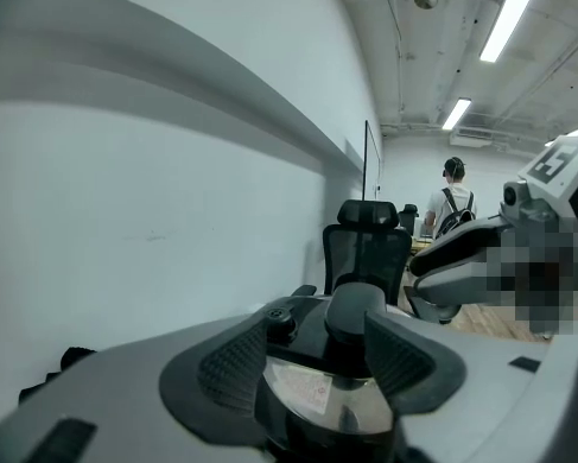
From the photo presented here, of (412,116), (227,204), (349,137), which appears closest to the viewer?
(227,204)

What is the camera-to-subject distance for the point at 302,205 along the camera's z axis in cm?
100.1

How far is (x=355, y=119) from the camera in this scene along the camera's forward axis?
1353mm

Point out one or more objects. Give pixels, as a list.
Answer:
- black handle (323, 442)

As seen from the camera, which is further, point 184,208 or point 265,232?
point 265,232

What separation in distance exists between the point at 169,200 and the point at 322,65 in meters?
0.92

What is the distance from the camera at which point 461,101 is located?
1.58 meters

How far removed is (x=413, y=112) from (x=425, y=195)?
1.94m

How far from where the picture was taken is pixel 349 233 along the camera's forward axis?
96.8 cm

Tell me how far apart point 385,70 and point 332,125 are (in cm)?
223.1

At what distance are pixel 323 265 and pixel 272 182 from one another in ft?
2.82

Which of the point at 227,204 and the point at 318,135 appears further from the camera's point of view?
the point at 318,135

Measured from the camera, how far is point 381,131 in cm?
386.0

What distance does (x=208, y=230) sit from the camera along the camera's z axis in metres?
0.53

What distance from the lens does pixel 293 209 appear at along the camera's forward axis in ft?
3.05

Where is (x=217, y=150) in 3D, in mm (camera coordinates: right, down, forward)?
(-223, -246, 513)

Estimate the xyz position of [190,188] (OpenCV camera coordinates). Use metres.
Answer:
(-0.270, -0.115, 0.460)

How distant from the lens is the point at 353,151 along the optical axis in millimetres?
1319
